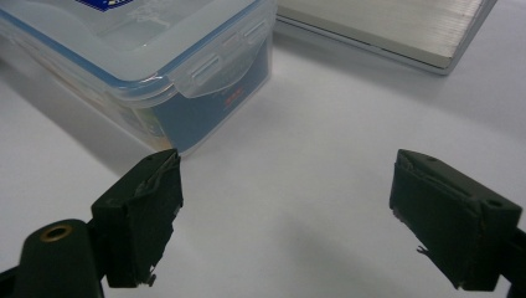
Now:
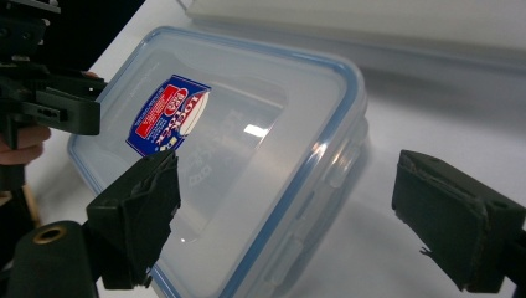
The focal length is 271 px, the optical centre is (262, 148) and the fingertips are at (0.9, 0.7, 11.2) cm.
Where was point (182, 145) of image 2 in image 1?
[132, 2]
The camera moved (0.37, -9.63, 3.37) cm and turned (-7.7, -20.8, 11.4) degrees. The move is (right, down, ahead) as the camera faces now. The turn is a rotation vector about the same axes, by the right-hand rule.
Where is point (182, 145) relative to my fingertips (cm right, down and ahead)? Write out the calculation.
In image 1: (132, 2)
Lens distortion: small
With the camera's turn undone = (132, 2) rotated by (7.7, 20.8, -11.4) degrees = (206, -9)
Disparity in y = -9 − 145 = -154 px
Pixels from centre = -9 − 148 = -157 px
Depth = (focal length × move down − pixels from centre × move ahead) / disparity = (271 × (-9.63) − (-157) × 3.37) / (-154) = (-2609.73 − (-529.09)) / (-154) = -2080.64 / (-154) = 13.5 cm
Right of the camera = (x − centre x) × depth / focal length = (182 − 262) × 13.5 / 271 = -4.0 cm
Down from the camera = (y − centre y) × depth / focal length = (145 − 148) × 13.5 / 271 = -0.1 cm
From the fingertips = (right, down, depth) − fingertips = (-4.0, -0.1, 13.5) − (0.9, 0.7, 11.2) = (-4.9, -0.8, 2.3) cm
If I closed now, would that point be between the fingertips? no
